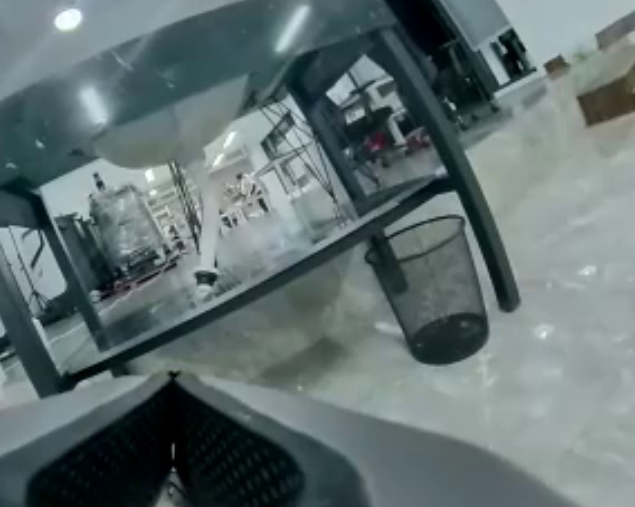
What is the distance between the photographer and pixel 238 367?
1.05 meters

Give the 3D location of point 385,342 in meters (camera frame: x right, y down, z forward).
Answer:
(0.197, 0.250, 1.003)

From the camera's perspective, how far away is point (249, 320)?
1074mm

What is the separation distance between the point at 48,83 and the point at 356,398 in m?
0.92

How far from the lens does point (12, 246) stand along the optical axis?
2.42 m

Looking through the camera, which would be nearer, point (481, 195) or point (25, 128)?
point (25, 128)

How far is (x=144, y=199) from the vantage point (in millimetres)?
3256

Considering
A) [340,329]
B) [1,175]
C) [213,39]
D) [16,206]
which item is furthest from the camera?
[340,329]

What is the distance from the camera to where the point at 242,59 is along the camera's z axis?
0.54 metres

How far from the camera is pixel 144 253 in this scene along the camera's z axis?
10.600ft

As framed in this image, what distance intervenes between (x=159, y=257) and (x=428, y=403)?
3.31 metres

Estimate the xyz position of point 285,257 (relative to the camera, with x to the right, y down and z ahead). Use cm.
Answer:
(-7.0, 1.1, 76.4)

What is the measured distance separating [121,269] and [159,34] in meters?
3.16

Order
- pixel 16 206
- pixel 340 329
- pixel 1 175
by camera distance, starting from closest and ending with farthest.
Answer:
1. pixel 1 175
2. pixel 16 206
3. pixel 340 329

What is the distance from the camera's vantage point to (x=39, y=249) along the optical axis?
2.68 m

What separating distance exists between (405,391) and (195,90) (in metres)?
0.74

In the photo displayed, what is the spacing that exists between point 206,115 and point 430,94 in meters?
0.52

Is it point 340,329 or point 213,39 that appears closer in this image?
point 213,39

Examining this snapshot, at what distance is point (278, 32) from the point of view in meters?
0.57

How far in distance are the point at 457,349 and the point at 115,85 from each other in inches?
35.16

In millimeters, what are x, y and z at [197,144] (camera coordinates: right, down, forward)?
(-286, -275, 772)

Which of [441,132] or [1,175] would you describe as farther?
[441,132]

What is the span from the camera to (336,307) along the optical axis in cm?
120.7
